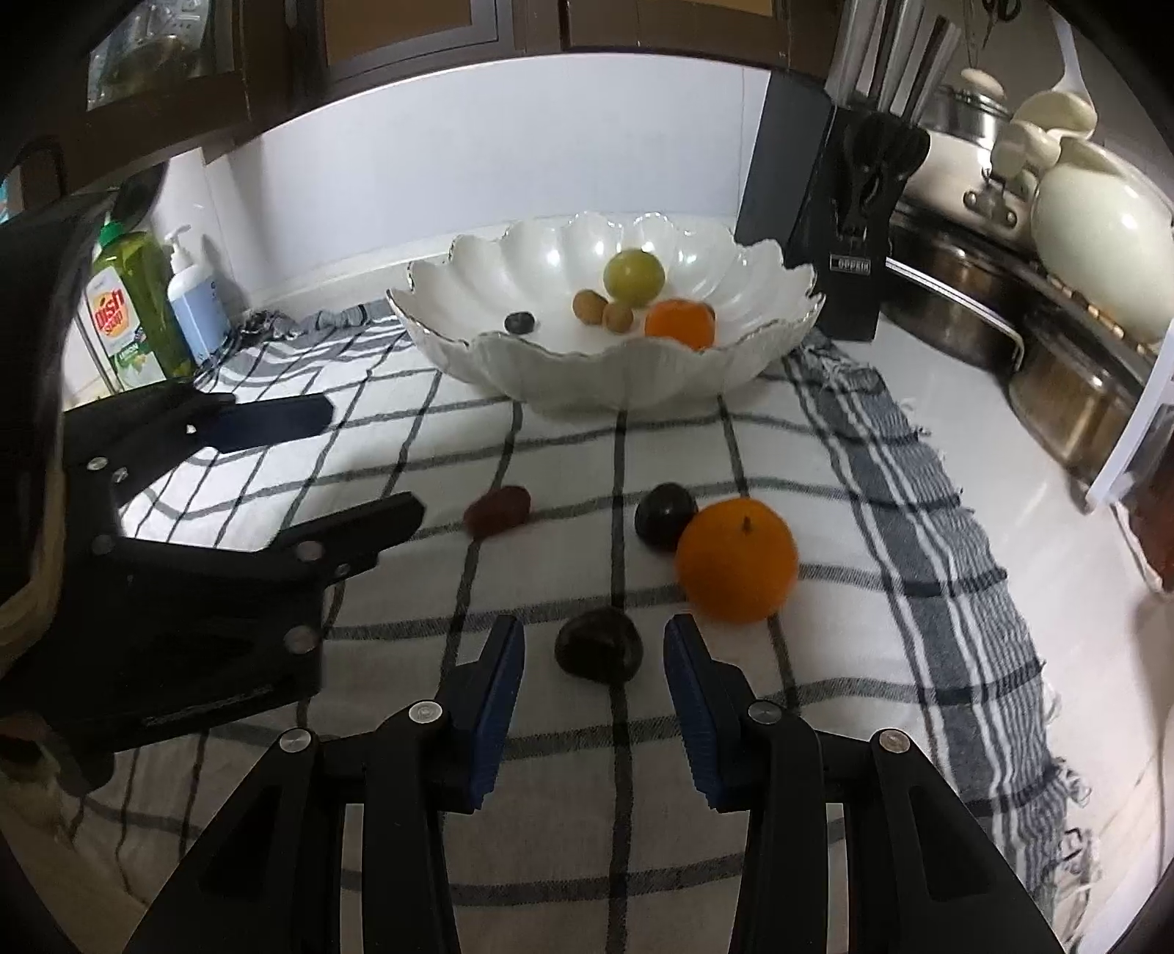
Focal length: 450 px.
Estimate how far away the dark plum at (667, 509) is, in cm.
18.6
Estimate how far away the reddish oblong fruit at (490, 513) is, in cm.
20.0
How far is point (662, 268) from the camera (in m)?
0.32
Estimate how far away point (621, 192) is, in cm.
38.4
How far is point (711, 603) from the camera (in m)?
0.15
